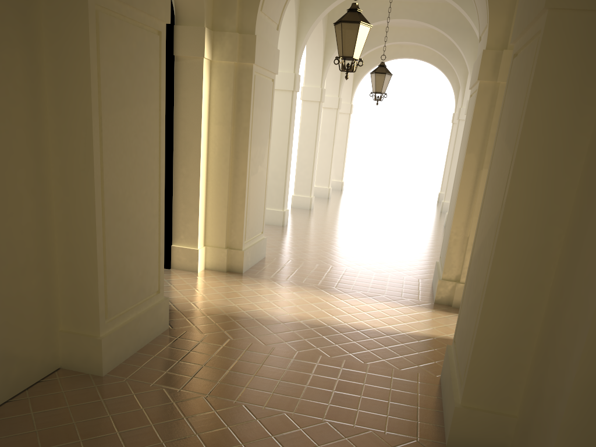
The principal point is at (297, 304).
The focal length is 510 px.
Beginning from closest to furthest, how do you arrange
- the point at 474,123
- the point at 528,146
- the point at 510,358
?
the point at 528,146, the point at 510,358, the point at 474,123

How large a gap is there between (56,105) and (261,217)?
230 inches

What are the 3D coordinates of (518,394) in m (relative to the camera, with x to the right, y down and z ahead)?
(1.91, 0.78, 4.43)

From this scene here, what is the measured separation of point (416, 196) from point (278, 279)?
18.3 metres

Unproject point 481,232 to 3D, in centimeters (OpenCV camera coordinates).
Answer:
(181, -71, 504)

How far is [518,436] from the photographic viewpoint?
434cm

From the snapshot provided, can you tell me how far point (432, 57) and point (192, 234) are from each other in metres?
18.4

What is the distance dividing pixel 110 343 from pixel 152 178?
1.90m

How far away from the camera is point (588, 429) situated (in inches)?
133

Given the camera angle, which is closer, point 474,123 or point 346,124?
point 474,123

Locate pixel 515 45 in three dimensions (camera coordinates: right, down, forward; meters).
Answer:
(2.03, -2.42, 4.76)

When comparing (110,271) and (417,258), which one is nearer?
(110,271)

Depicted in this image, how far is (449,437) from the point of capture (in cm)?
465

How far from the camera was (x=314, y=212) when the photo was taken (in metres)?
17.4

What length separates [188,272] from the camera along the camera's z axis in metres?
9.25

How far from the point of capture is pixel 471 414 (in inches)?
178

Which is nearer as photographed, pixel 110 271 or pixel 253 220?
pixel 110 271

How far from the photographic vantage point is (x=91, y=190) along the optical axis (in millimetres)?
4770

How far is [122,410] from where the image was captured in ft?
15.6

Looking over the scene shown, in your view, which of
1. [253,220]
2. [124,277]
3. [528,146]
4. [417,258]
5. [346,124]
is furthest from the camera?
[346,124]

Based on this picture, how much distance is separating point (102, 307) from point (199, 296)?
2.87 metres

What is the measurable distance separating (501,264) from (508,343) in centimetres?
69

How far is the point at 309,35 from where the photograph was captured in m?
13.1
